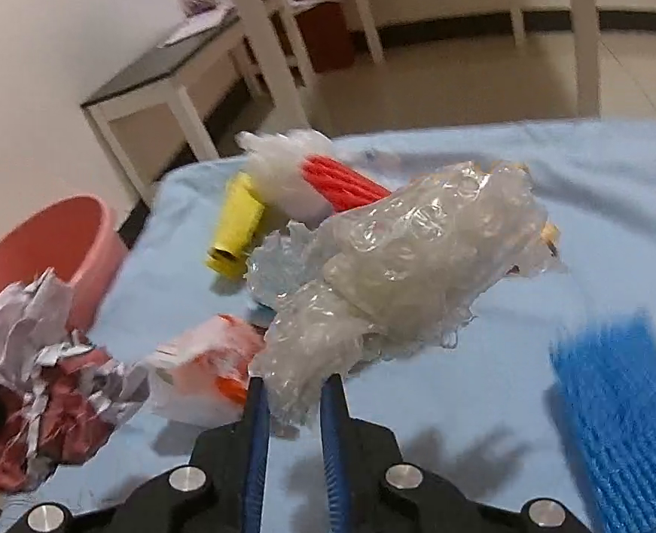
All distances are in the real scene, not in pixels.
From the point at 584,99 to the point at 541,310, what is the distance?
0.745 meters

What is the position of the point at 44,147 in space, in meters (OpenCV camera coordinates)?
(-0.683, -0.293, 0.946)

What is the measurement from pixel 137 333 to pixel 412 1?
6.196 feet

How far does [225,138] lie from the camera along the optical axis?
1683 millimetres

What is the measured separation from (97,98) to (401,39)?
4.308 feet

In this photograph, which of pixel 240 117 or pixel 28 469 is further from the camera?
pixel 240 117

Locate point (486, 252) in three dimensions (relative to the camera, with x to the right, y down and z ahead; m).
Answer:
(0.043, -0.004, 0.120)

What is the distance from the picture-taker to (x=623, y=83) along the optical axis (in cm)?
124.3

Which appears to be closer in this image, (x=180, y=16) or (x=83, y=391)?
(x=83, y=391)

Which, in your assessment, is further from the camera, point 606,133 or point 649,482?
point 606,133

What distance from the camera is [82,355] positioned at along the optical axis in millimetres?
148

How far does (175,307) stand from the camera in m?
0.296

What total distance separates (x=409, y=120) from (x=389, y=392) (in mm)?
1309

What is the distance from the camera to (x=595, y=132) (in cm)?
28.0

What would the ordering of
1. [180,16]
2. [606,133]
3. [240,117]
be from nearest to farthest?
1. [606,133]
2. [180,16]
3. [240,117]

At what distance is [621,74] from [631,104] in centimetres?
23.7

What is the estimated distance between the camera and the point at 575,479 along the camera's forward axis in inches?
5.95

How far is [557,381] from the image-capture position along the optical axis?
174 mm

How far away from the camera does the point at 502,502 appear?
15.6 cm

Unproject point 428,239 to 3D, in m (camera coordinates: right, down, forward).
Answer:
(0.026, -0.007, 0.118)

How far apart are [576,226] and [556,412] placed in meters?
0.118

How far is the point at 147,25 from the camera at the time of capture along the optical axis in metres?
1.286

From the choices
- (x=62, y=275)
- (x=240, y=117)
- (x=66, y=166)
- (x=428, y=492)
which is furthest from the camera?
(x=240, y=117)
